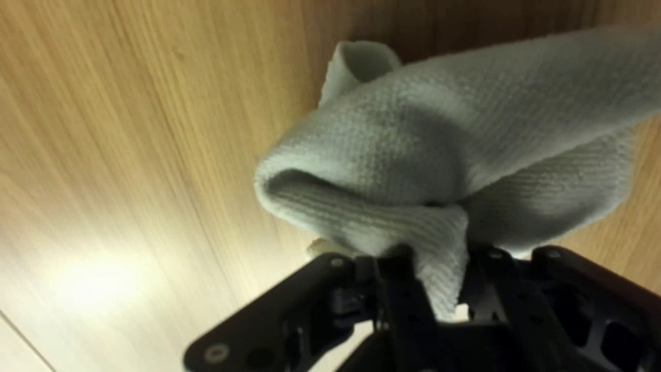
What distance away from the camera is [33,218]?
243mm

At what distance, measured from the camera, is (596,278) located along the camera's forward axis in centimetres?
11.1

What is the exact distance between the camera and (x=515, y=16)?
5.68 inches

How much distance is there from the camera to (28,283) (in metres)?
0.29

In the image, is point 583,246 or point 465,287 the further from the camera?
point 583,246

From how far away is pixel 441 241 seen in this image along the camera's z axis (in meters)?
0.12

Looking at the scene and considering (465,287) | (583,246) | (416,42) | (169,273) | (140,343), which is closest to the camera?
(465,287)

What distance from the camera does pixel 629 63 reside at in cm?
10.2

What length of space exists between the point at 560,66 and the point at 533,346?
0.248ft

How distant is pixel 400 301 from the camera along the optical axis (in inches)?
3.73

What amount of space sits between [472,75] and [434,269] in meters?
0.06

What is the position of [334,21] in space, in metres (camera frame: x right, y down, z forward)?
(0.001, -0.066, 0.151)

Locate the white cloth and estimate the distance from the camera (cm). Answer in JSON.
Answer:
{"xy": [382, 150], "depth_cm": 12.1}

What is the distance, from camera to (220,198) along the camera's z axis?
0.705ft

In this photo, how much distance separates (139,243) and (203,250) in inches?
1.69

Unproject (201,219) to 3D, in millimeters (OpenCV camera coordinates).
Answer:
(-79, 19, 227)

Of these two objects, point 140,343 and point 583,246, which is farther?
point 140,343

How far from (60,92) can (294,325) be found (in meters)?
0.17
